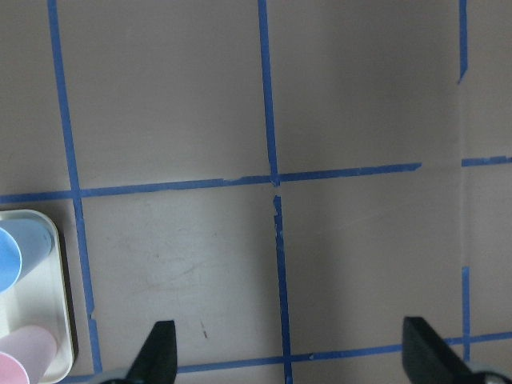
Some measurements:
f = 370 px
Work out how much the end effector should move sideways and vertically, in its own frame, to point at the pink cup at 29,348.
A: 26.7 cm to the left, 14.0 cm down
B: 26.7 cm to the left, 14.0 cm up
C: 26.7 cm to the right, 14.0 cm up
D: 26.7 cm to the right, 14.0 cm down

A

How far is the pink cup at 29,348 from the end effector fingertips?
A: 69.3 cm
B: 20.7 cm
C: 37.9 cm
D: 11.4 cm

C

